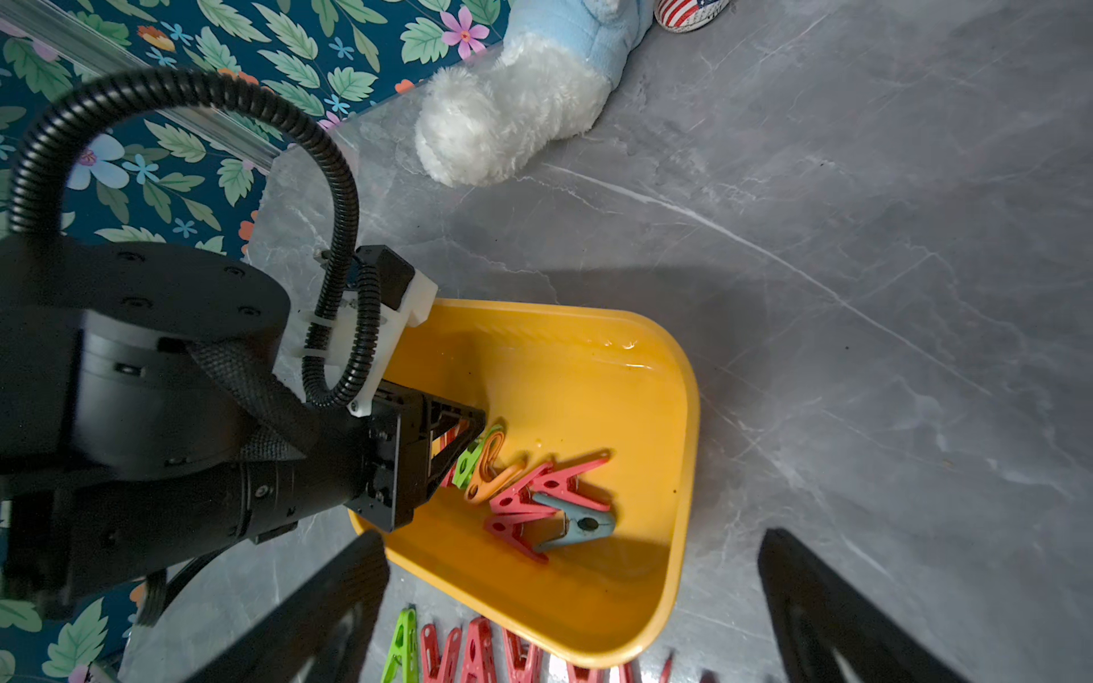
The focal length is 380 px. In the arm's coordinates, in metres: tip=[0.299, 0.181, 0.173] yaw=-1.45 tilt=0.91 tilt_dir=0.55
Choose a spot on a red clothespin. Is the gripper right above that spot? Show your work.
Red clothespin: at (555, 485)
Going straight down, the gripper lands at: (688, 512)
Error right in the image ≈ -0.086 m
Error up in the image ≈ 0.012 m
Image right, in the arm's axes = (cos(yaw), sin(yaw)) = (cos(-1.45), sin(-1.45)) = (0.121, -0.993)
Image up, in the arm's axes = (-sin(yaw), cos(yaw)) = (0.993, 0.121)
Move = error right × image right + error up × image up = -0.086 × (0.121, -0.993) + 0.012 × (0.993, 0.121) = (0.002, 0.087) m
Goal = tip + move = (0.299, 0.181) + (0.002, 0.087) = (0.301, 0.268) m
Distance to move = √(0.002² + 0.087²) = 0.087 m
Lined up (within 0.02 m)? 0.087 ≥ 0.02, so no
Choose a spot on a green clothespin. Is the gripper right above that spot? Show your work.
Green clothespin: at (404, 644)
Going straight down, the gripper lands at: (688, 512)
Error right in the image ≈ -0.214 m
Error up in the image ≈ -0.094 m
Image right, in the arm's axes = (cos(yaw), sin(yaw)) = (cos(-1.45), sin(-1.45)) = (0.121, -0.993)
Image up, in the arm's axes = (-sin(yaw), cos(yaw)) = (0.993, 0.121)
Move = error right × image right + error up × image up = -0.214 × (0.121, -0.993) + (-0.094) × (0.993, 0.121) = (-0.119, 0.201) m
Goal = tip + move = (0.299, 0.181) + (-0.119, 0.201) = (0.180, 0.382) m
Distance to move = √((-0.119)² + 0.201²) = 0.234 m
Lined up (within 0.02 m)? 0.234 ≥ 0.02, so no
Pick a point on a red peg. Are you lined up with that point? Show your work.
Red peg: at (529, 660)
Going straight down, the gripper lands at: (688, 512)
Error right in the image ≈ -0.103 m
Error up in the image ≈ -0.085 m
Image right, in the arm's axes = (cos(yaw), sin(yaw)) = (cos(-1.45), sin(-1.45)) = (0.121, -0.993)
Image up, in the arm's axes = (-sin(yaw), cos(yaw)) = (0.993, 0.121)
Move = error right × image right + error up × image up = -0.103 × (0.121, -0.993) + (-0.085) × (0.993, 0.121) = (-0.097, 0.092) m
Goal = tip + move = (0.299, 0.181) + (-0.097, 0.092) = (0.202, 0.273) m
Distance to move = √((-0.097)² + 0.092²) = 0.134 m
Lined up (within 0.02 m)? 0.134 ≥ 0.02, so no
